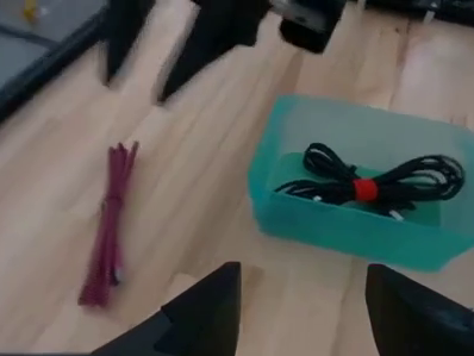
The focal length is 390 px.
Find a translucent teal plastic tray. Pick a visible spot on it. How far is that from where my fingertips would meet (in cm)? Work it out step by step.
Where the fingertips would meet: pixel (310, 286), depth ≈ 11.0 cm
Translucent teal plastic tray: pixel (375, 137), depth ≈ 37.7 cm
Forward = object depth - fingertip depth = 37.7 - 11.0 = 26.7 cm
Right of the fingertips ≈ 8.9 cm
Down from the fingertips ≈ -9.8 cm
Distance = sqrt(forward^2 + right^2 + down^2) = sqrt(26.7^2 + 8.9^2 + (-9.8)^2) = 29.8 cm
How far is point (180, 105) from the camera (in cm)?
44.1
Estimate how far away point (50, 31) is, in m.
2.031
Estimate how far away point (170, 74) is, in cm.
21.0
